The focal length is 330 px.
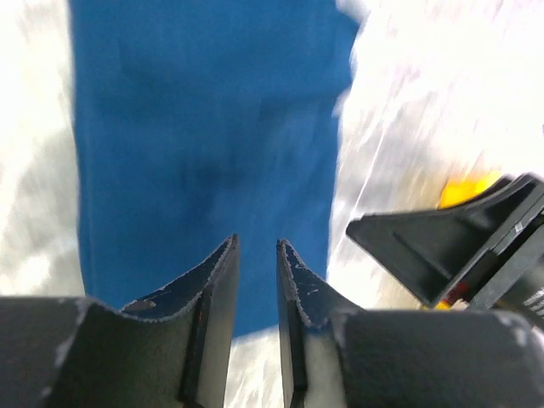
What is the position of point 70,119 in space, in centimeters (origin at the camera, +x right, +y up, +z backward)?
(-12.1, 5.2, -19.9)

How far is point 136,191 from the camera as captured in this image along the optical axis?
0.225m

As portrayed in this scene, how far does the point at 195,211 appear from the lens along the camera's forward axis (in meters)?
0.253

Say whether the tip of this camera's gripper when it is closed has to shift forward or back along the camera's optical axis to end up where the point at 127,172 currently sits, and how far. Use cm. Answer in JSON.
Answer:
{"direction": "forward", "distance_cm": 6.9}

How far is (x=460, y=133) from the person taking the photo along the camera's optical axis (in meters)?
0.486

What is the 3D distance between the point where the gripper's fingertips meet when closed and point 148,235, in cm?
11.8

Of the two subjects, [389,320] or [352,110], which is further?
[352,110]

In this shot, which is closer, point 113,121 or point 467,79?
point 113,121

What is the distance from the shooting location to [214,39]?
240 mm

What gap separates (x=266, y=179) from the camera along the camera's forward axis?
28.8 cm

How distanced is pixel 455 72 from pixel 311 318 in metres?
0.497

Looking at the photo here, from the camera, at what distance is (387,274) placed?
43.5cm

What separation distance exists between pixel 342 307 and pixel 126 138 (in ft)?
0.615

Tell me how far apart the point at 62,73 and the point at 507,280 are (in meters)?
0.290

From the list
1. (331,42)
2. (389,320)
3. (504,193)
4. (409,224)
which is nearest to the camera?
(389,320)

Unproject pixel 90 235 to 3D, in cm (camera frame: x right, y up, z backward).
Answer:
(-11.5, -1.8, -21.1)

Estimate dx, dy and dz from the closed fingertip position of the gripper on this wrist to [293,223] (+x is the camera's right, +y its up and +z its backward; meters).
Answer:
(0.027, 0.002, -0.163)

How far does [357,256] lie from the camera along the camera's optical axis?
38.9 cm

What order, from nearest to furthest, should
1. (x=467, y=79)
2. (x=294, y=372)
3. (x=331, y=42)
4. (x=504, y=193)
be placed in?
(x=294, y=372) → (x=504, y=193) → (x=331, y=42) → (x=467, y=79)

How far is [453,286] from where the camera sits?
204mm

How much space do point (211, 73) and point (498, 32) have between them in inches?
19.61

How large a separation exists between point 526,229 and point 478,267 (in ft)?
0.113

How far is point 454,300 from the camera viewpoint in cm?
21.4

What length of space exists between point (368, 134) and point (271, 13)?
0.545 ft

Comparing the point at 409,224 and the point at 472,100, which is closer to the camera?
the point at 409,224

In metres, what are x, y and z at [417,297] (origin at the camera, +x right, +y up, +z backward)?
(0.095, -0.059, -0.214)

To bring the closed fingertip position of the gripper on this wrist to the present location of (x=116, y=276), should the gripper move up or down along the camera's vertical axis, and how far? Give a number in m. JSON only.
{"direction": "down", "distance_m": 0.031}
